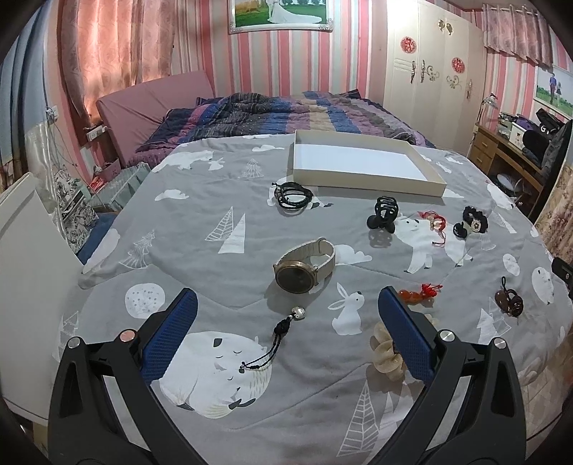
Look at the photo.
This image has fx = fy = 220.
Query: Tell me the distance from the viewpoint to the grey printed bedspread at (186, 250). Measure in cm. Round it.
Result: The depth is 29 centimetres.
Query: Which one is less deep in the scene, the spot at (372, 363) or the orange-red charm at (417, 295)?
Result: It looks like the spot at (372, 363) is nearer.
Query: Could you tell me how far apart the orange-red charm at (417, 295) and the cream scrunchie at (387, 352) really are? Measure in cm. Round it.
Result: The distance is about 9 centimetres.
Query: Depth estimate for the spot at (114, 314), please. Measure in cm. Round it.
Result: Depth: 20 centimetres.
